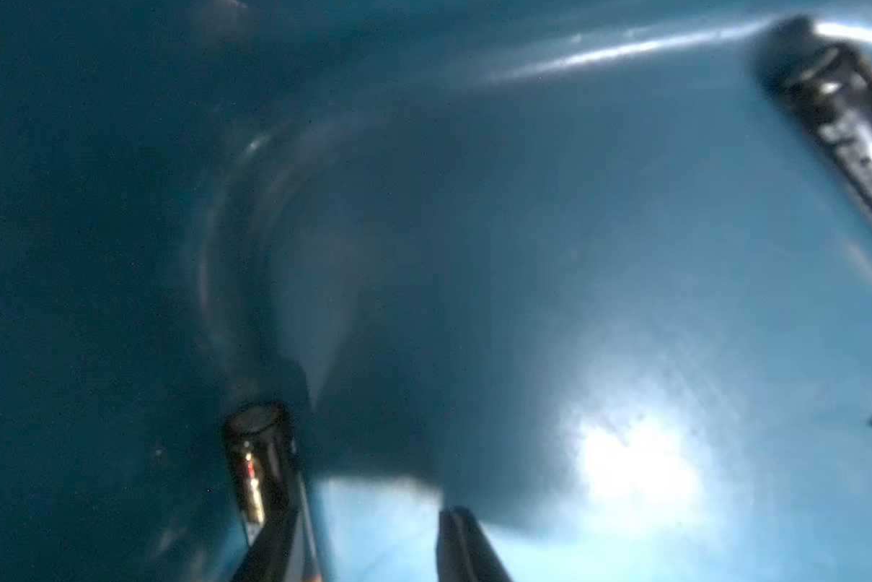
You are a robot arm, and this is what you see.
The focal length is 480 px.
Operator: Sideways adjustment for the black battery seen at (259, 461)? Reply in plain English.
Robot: The lateral offset of the black battery seen at (259, 461) from the gripper fingertips is 0.023 m left.
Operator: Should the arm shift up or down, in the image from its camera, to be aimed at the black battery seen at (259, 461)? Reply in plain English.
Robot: Pointing the TCP at the black battery seen at (259, 461) means moving it in the image up.
